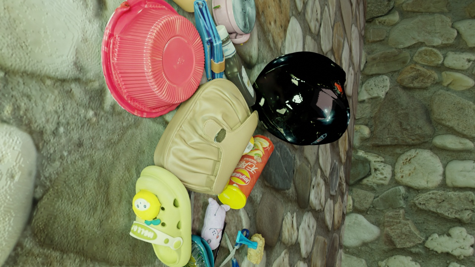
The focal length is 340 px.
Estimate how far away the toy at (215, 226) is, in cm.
74.1
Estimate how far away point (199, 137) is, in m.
0.557
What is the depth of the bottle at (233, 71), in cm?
78.1
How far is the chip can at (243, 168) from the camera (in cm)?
84.8
